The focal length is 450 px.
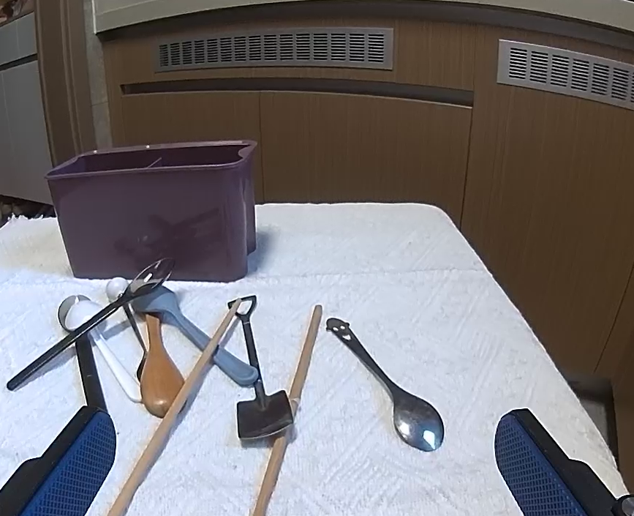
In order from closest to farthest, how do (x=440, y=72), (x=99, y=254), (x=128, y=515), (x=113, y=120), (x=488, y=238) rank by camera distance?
(x=128, y=515) → (x=99, y=254) → (x=440, y=72) → (x=488, y=238) → (x=113, y=120)

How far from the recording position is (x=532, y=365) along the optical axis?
0.29 metres

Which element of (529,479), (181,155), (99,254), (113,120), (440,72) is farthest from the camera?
(113,120)

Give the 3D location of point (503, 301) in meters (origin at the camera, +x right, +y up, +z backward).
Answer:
(0.161, -0.036, -0.363)

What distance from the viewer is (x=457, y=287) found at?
382 millimetres

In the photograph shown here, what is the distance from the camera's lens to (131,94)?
1.07 meters

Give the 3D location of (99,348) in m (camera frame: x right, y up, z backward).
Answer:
(-0.161, -0.066, -0.301)

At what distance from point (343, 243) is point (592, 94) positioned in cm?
55.6

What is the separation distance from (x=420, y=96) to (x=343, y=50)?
0.17 metres

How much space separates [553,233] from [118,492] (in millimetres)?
817

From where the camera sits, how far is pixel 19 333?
0.31 metres

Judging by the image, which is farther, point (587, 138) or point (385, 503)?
point (587, 138)

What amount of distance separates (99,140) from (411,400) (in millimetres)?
1173

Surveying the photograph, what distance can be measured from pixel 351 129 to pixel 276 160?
194mm

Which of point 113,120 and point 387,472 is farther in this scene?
point 113,120

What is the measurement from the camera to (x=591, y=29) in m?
0.59

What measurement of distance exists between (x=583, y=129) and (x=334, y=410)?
69.3cm

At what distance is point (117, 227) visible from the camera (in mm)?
368

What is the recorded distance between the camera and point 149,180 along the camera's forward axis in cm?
34.6

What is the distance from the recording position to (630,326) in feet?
2.50

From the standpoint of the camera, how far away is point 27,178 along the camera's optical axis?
1738mm

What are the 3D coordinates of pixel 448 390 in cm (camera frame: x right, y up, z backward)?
(8.5, -8.4, -27.2)

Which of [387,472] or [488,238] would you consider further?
[488,238]
